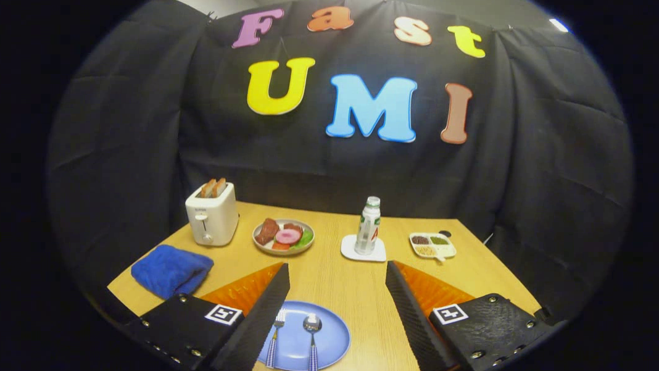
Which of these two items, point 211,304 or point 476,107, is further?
point 476,107

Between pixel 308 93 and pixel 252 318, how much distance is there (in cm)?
79.5

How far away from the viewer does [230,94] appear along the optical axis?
73.2 cm

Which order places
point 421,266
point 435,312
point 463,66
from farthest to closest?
point 463,66 > point 421,266 > point 435,312

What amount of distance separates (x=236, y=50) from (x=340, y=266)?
1091 millimetres

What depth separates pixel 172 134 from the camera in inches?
31.19

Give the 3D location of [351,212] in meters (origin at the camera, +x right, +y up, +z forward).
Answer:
(0.092, -0.130, 0.849)

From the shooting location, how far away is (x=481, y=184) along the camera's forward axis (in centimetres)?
70.0

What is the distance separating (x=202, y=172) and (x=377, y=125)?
2.795 ft

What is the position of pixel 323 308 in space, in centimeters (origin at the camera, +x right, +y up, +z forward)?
(-1.7, -27.7, 33.0)

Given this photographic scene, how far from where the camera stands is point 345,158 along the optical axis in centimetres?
77.2

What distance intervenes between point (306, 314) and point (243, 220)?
0.52m

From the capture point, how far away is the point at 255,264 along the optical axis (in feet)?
1.59

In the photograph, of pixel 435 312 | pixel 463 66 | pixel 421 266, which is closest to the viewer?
pixel 435 312

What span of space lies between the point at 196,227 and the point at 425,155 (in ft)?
2.82

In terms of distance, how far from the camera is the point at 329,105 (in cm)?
71.1

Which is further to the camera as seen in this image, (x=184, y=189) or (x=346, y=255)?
(x=184, y=189)

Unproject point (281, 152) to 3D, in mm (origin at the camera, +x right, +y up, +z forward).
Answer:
(-197, 154, 793)

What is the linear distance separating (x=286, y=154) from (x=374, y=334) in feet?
2.44

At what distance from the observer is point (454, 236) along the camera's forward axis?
66.3 centimetres

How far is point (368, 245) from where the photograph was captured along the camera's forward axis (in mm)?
552

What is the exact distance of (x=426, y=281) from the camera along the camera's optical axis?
10.2 centimetres

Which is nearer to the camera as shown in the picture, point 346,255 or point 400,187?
point 346,255
